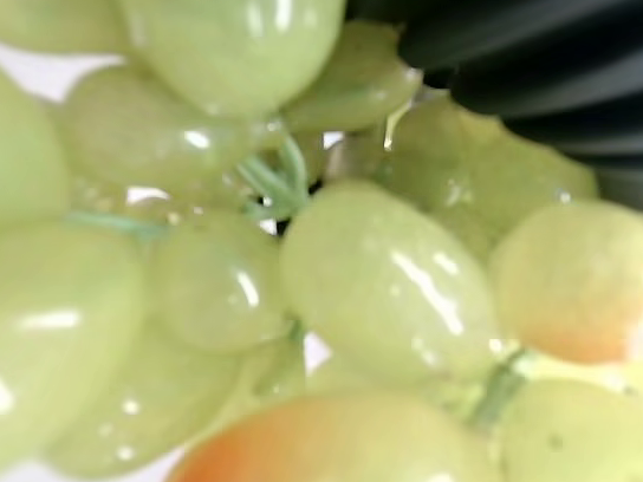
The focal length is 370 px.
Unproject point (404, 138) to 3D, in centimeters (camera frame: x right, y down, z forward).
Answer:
(2.2, -2.7, 9.7)

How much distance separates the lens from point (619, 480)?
6.7cm

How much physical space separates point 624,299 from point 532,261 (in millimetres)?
16

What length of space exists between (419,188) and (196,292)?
0.058 m

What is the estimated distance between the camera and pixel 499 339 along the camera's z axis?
0.224 feet

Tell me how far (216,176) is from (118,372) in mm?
43

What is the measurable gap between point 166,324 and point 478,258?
6.8 cm

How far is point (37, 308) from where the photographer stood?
63mm

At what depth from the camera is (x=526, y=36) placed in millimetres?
56

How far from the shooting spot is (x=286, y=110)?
0.079 meters

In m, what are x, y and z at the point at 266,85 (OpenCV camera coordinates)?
(-0.009, -0.026, 0.065)

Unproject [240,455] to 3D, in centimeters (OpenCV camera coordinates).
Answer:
(-1.4, 3.9, 6.5)

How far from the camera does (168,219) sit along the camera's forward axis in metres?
0.088

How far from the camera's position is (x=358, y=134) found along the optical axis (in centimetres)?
9.9

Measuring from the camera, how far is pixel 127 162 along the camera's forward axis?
2.73 inches

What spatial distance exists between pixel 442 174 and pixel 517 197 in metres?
0.018

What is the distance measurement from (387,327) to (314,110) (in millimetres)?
47

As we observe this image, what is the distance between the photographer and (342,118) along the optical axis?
0.265 ft
